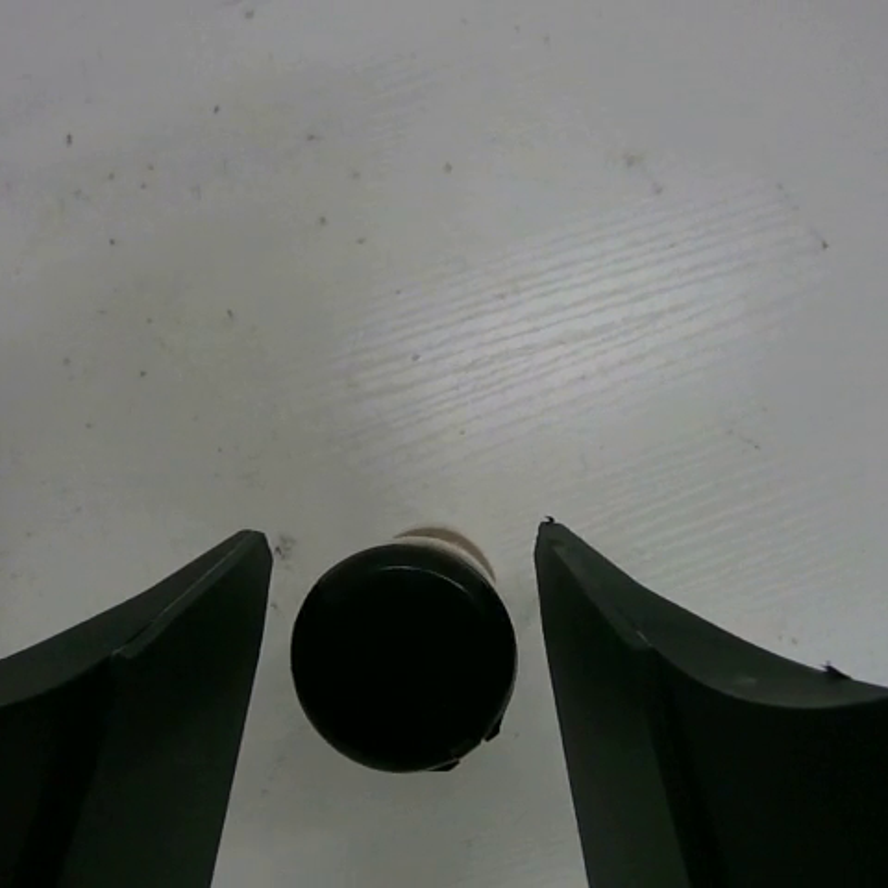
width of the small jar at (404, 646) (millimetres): 41
